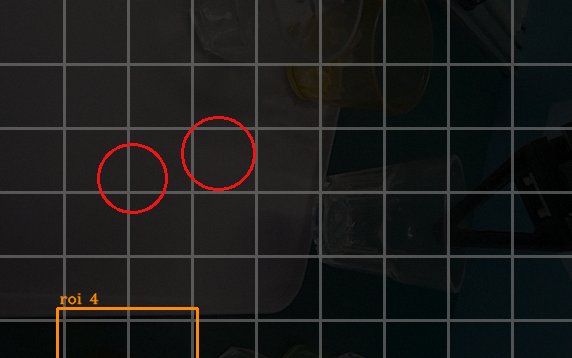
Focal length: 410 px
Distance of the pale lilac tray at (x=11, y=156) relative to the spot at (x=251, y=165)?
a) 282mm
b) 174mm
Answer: b) 174mm
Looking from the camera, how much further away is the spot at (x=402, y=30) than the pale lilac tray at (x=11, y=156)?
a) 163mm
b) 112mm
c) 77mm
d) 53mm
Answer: b) 112mm
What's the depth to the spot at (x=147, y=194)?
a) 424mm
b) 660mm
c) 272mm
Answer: c) 272mm
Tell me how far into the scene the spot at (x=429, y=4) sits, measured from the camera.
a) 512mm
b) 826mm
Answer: a) 512mm
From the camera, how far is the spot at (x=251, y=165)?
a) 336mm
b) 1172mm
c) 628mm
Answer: a) 336mm
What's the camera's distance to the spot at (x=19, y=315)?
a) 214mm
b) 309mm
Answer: a) 214mm
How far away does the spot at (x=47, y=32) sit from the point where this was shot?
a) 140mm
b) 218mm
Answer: b) 218mm
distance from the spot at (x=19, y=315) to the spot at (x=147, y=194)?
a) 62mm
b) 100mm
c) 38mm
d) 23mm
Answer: b) 100mm
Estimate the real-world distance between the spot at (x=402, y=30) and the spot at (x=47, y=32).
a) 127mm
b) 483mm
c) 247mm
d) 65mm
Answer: c) 247mm
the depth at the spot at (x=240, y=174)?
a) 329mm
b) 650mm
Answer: a) 329mm
